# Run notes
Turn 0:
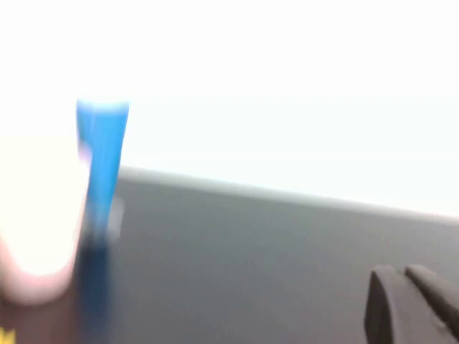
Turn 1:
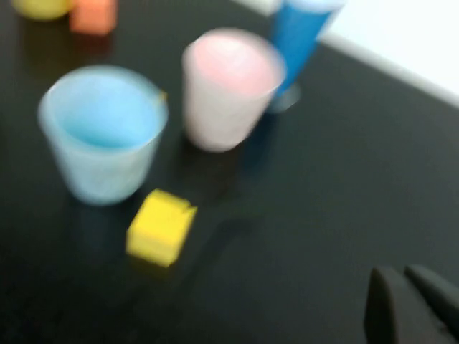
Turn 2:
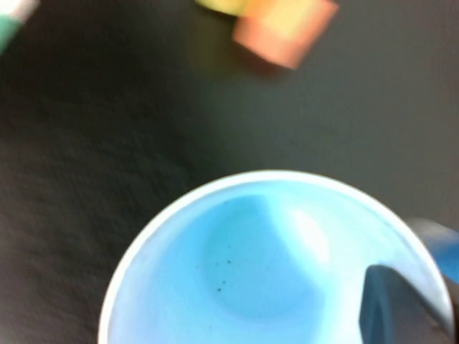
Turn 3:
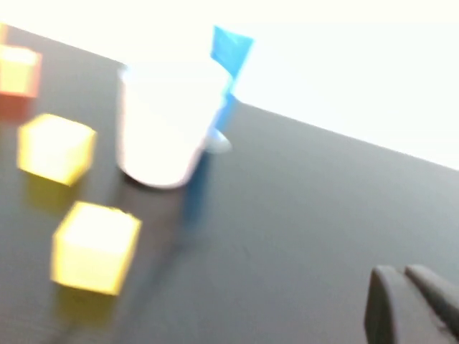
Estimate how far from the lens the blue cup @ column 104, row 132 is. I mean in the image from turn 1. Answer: Approx. 14in
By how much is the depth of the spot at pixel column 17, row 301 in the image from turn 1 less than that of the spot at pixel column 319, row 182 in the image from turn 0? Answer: 15in
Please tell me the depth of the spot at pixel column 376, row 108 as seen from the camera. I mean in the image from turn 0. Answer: Approx. 25in
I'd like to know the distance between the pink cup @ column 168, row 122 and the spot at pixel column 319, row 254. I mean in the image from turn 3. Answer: Approx. 7in
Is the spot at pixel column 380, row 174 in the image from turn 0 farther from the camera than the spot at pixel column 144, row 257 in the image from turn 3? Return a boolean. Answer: True
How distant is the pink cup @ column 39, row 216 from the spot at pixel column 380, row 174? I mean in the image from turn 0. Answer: Approx. 20in
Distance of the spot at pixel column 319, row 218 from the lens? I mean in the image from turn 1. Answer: Approx. 16in
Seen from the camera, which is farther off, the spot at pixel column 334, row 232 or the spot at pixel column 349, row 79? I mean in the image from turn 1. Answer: The spot at pixel column 349, row 79
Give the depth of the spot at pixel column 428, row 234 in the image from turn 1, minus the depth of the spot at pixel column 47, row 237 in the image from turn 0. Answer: 3in
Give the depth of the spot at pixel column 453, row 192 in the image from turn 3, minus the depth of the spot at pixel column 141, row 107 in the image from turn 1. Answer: 8in
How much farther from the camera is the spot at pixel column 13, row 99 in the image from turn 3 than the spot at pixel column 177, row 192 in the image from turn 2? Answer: 5in
